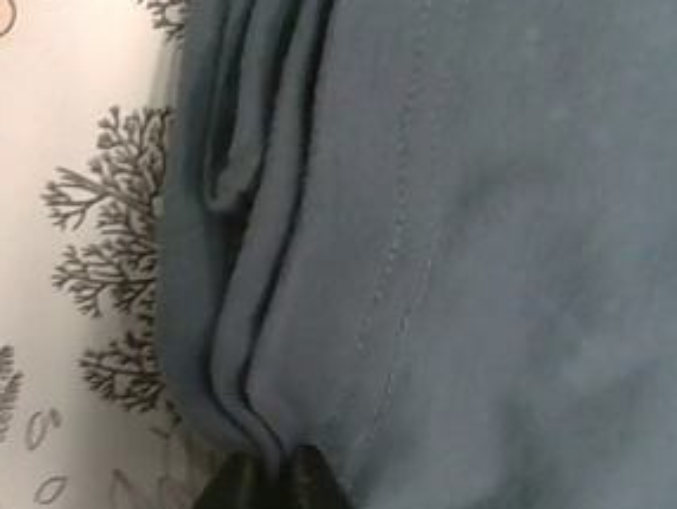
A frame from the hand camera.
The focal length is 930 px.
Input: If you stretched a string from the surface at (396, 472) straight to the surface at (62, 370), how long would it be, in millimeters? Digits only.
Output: 57
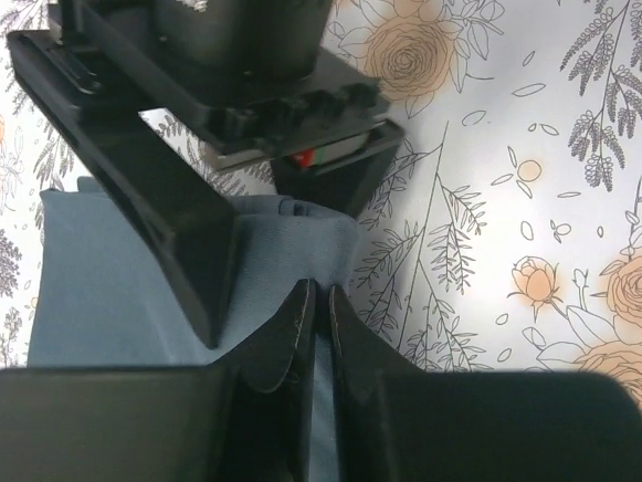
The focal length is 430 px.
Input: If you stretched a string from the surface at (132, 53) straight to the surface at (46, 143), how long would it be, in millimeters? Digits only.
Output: 213
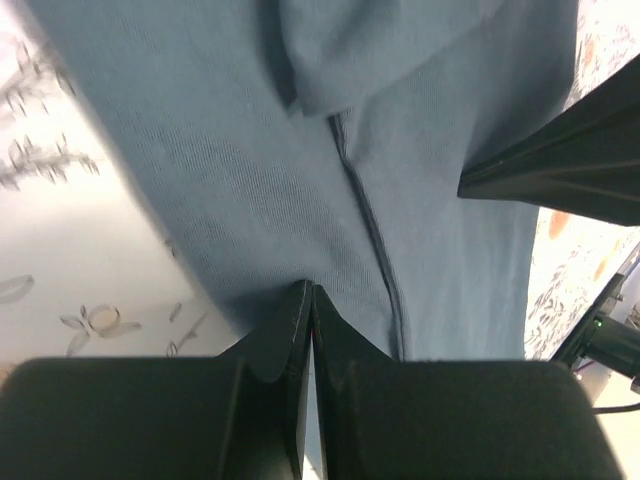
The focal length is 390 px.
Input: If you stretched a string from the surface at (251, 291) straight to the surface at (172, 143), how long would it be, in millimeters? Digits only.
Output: 53
